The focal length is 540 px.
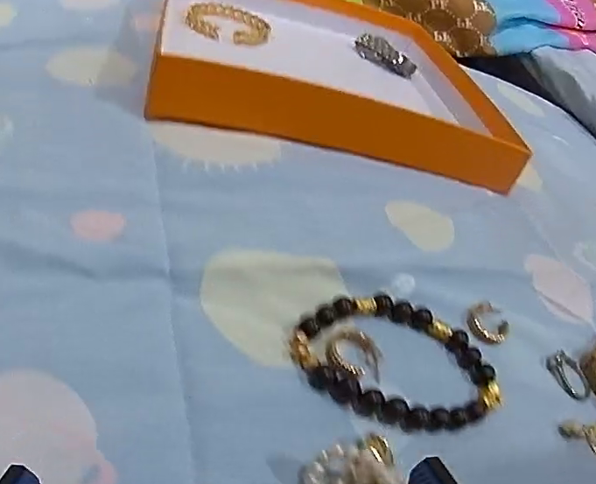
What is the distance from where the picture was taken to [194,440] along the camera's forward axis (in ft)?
0.440

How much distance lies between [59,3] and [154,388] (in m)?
0.311

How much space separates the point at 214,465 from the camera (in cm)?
13.1

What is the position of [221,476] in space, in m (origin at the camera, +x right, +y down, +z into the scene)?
(-0.019, 0.060, 0.129)

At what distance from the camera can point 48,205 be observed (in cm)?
18.2

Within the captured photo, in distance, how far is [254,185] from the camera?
224mm

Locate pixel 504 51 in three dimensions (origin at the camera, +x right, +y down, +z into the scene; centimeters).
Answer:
(22.9, -21.3, 53.7)

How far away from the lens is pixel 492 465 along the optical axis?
15.7cm

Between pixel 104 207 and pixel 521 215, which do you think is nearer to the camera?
pixel 104 207

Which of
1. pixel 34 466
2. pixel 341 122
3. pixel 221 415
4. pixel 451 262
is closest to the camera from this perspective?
pixel 34 466

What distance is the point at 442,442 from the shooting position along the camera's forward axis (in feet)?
0.519

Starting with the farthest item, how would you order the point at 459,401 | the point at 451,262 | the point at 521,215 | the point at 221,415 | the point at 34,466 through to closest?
the point at 521,215 → the point at 451,262 → the point at 459,401 → the point at 221,415 → the point at 34,466

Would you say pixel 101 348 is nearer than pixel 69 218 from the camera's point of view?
Yes

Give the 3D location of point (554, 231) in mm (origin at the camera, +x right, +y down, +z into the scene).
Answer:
(149, -10, 289)

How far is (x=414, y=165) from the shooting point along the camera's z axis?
0.277m

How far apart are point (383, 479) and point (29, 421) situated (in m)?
0.096

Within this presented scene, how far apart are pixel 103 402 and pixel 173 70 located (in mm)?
150

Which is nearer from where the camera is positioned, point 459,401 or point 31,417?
point 31,417

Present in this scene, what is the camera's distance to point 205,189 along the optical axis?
0.699ft

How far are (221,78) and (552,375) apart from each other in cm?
18.8

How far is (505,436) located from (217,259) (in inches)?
4.65

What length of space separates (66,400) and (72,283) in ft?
0.140

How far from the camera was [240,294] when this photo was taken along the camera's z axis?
0.582 feet
